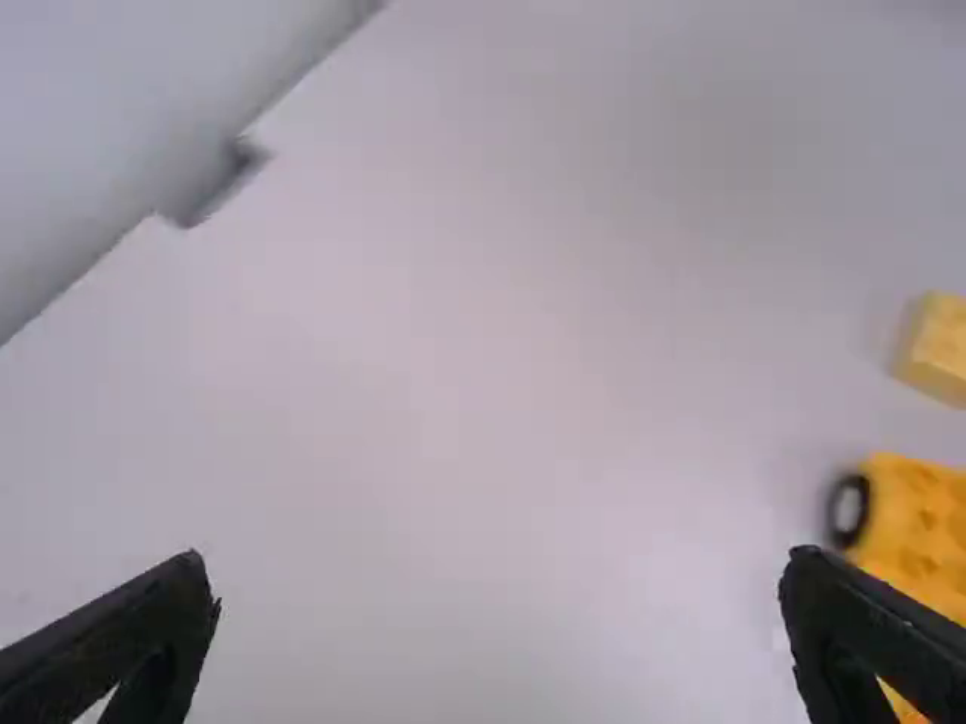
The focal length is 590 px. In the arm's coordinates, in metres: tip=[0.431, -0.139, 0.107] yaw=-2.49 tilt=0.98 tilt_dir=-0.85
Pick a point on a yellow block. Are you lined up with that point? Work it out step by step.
Yellow block: at (930, 362)
Going straight down, the gripper lands at: (541, 649)
Offset right in the picture ≈ 0.160 m
Offset up in the picture ≈ 0.099 m
Picture right, in the arm's axes = (cos(yaw), sin(yaw)) = (cos(-2.49), sin(-2.49)) = (-0.795, -0.606)
Picture up, in the arm's axes = (-sin(yaw), cos(yaw)) = (0.606, -0.795)
Move = offset right · picture right + offset up · picture up = 0.160 · (-0.795, -0.606) + 0.099 · (0.606, -0.795) = (-0.067, -0.176) m
New position = tip + move = (0.431, -0.139) + (-0.067, -0.176) = (0.364, -0.315) m
Length of the move = √((-0.067)² + (-0.176)²) = 0.188 m
Lined up (within 0.02 m)? 0.188 ≥ 0.02, so no
